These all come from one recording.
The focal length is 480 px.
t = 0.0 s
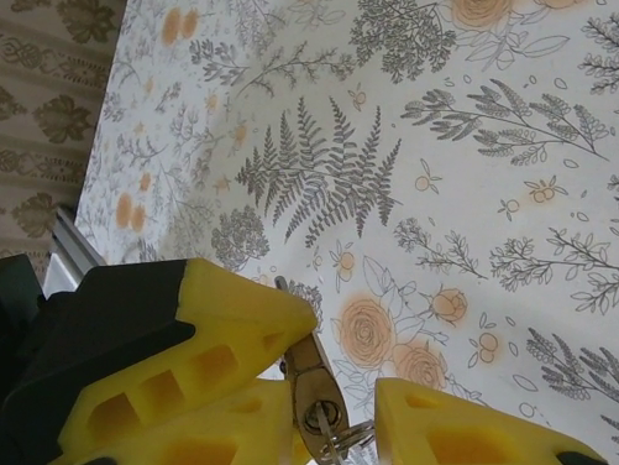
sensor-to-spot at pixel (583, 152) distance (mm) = 199
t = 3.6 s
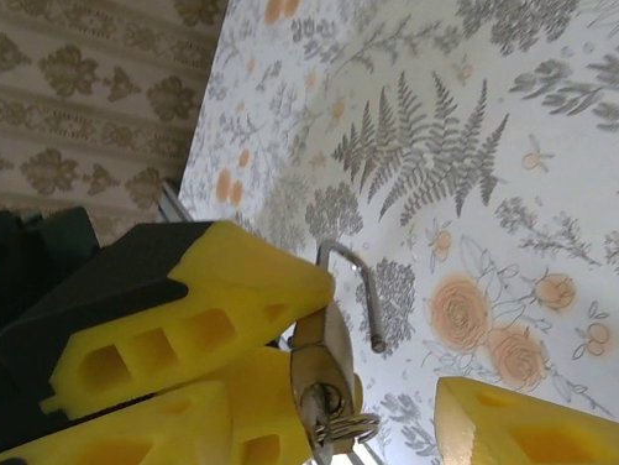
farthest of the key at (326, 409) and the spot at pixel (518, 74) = spot at pixel (518, 74)
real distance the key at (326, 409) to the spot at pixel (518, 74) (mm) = 215
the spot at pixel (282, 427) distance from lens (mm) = 122
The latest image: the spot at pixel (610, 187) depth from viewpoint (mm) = 204
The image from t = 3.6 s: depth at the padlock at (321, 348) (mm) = 104
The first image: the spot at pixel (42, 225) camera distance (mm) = 706
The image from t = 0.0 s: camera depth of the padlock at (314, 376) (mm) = 117
